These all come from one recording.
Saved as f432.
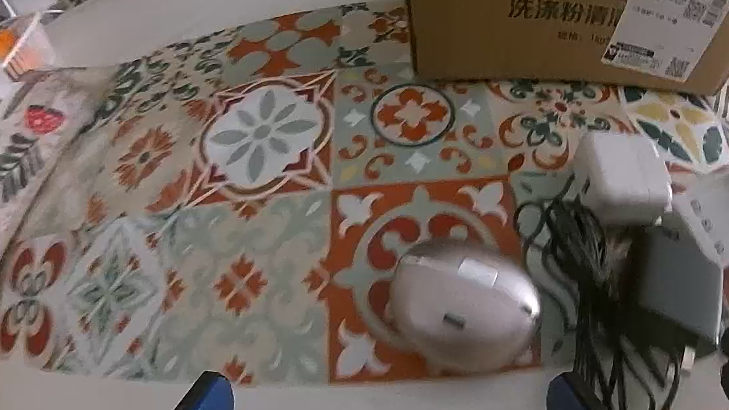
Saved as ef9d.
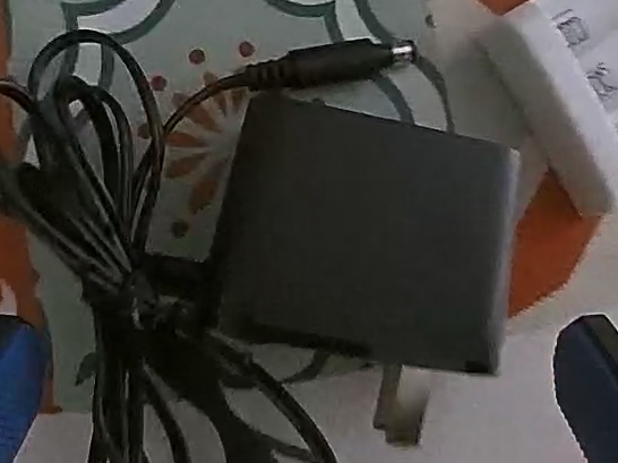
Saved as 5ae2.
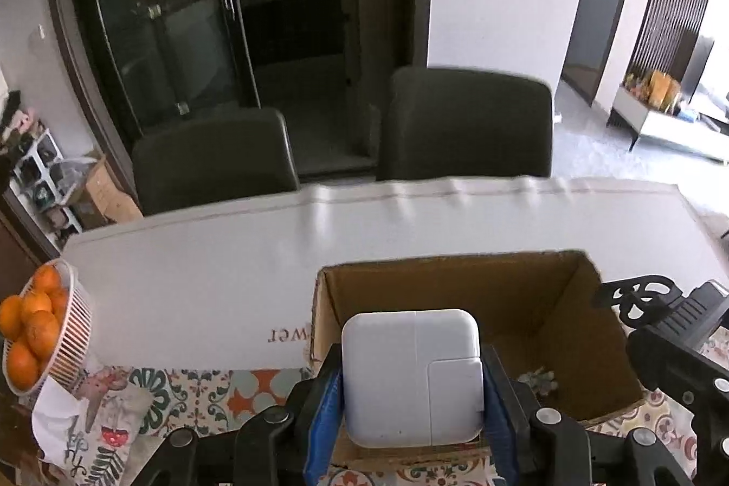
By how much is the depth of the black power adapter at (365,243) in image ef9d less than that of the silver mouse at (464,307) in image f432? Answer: 0.035 m.
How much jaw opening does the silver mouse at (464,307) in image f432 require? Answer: Roughly 0.060 m.
